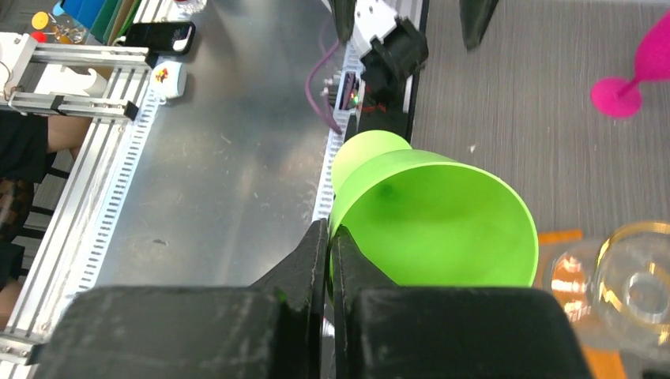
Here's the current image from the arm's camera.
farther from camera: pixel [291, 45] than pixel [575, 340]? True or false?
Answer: True
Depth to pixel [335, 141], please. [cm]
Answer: 58.4
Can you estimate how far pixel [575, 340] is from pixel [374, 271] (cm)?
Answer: 6.1
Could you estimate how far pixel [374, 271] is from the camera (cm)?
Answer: 9.1
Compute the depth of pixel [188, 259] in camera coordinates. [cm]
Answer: 55.0
